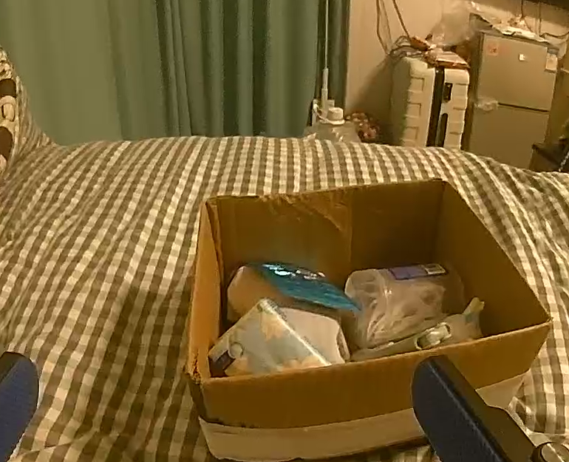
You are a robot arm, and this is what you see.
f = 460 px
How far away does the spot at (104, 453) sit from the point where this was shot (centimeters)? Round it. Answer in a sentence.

The spot at (104, 453) sits about 26 cm away.

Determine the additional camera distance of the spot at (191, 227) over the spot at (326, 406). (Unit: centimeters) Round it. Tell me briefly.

Just about 26 cm.

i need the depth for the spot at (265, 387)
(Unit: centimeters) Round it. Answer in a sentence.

The camera is 21 cm from the spot at (265, 387).

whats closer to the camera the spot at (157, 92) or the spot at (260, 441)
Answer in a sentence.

The spot at (260, 441) is the nearer one.

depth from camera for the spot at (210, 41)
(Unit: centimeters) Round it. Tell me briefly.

Close to 197 cm.

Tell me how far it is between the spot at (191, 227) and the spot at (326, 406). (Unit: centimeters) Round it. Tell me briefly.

Looks like 30 cm.

